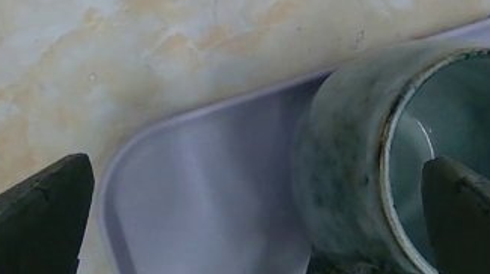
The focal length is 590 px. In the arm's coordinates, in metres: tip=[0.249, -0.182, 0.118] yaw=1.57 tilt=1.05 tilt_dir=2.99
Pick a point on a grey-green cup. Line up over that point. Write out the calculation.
Grey-green cup: at (407, 85)
Where the gripper would land: (200, 181)
Gap right in the image ≈ 0.050 m
Gap up in the image ≈ 0.028 m
Image right, in the arm's axes = (cos(yaw), sin(yaw)) = (cos(1.57), sin(1.57)) = (0.001, 1.000)
Image up, in the arm's axes = (-sin(yaw), cos(yaw)) = (-1.000, 0.001)
Move = gap right × image right + gap up × image up = 0.050 × (0.001, 1.000) + 0.028 × (-1.000, 0.001) = (-0.028, 0.050) m
Target = tip + move = (0.249, -0.182) + (-0.028, 0.050) = (0.221, -0.132) m
Length of the move = √((-0.028)² + 0.050²) = 0.057 m
Lined up to begin with (within 0.02 m)? 0.057 ≥ 0.02, so no
